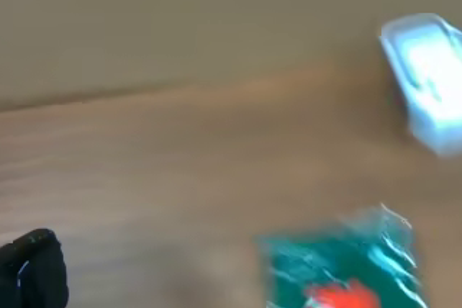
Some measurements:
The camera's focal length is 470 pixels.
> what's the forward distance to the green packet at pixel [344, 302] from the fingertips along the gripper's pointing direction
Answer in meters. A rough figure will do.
0.23 m forward.
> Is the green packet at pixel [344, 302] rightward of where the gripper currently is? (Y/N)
Y.
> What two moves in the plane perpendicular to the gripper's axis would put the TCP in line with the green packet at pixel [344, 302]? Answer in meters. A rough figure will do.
0.05 m right; 0.30 m down.
